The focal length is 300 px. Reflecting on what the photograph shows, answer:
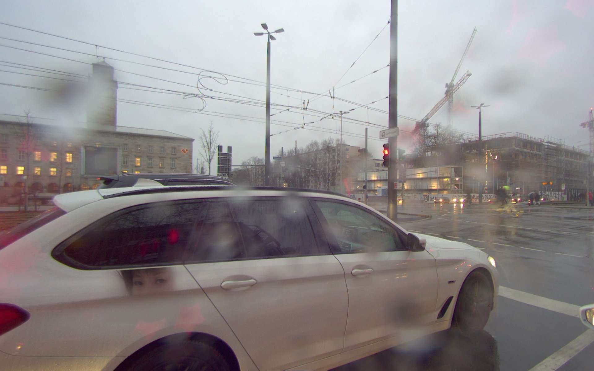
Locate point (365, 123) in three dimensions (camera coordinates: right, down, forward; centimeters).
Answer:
(325, -305, 1501)

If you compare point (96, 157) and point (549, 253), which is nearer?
point (549, 253)

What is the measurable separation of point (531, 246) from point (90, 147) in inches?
2127

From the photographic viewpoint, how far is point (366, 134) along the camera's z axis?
1515cm

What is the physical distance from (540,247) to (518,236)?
1.89 m

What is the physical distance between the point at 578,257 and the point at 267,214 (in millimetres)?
7979

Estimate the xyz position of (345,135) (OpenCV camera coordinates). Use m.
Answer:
(2.33, -2.51, 15.31)

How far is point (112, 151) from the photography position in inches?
1864

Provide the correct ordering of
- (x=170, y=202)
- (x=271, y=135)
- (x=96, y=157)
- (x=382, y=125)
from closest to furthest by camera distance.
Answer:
(x=170, y=202), (x=382, y=125), (x=271, y=135), (x=96, y=157)

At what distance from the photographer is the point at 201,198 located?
6.57 ft

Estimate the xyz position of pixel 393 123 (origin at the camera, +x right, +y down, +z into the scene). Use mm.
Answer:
(4439, -2906, 14412)

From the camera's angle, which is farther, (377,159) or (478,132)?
(478,132)

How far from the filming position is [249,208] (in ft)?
7.27

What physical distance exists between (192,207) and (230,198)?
260 mm

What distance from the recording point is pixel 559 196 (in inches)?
2374

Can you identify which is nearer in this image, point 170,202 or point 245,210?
point 170,202

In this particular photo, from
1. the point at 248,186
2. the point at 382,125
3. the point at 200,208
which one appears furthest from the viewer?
the point at 382,125

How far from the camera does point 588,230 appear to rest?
10801mm

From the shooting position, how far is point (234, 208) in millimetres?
2145

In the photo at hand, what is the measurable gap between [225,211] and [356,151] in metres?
13.7

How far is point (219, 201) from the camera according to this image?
6.78ft

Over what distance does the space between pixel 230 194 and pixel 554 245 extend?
9.12 metres

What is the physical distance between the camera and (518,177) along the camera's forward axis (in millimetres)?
54546
